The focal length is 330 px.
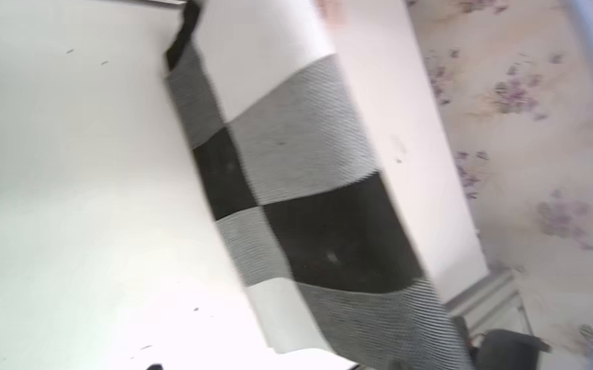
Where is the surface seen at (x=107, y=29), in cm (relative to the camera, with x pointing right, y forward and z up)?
(-19.8, 33.8, 15.2)

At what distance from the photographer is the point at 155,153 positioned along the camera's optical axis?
33.0 cm

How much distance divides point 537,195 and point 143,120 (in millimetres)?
705

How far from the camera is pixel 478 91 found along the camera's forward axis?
2.337ft

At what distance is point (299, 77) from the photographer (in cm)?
19.7

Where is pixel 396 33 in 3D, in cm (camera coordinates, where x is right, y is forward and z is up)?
(19.3, 66.1, 27.7)

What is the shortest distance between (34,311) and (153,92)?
21.8cm

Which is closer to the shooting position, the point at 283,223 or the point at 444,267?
the point at 283,223

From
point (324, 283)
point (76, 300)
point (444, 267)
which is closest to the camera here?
point (324, 283)

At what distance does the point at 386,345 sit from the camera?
20.9cm

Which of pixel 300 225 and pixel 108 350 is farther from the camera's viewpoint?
pixel 108 350

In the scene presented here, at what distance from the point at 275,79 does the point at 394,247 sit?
0.120 metres

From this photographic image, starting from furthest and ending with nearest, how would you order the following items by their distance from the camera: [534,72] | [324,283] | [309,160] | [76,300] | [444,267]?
[534,72]
[444,267]
[76,300]
[324,283]
[309,160]

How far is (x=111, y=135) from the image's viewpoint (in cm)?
31.1

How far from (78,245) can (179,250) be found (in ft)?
0.284

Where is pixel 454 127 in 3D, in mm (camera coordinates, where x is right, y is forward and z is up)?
(350, 759, 119)

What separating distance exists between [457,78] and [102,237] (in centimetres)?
73.9

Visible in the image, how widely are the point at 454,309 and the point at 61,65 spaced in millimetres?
632

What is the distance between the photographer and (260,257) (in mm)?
299

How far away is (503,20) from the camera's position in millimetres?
664

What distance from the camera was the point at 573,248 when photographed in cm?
62.8

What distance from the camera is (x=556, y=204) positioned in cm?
63.9

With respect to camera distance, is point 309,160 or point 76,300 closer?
point 309,160
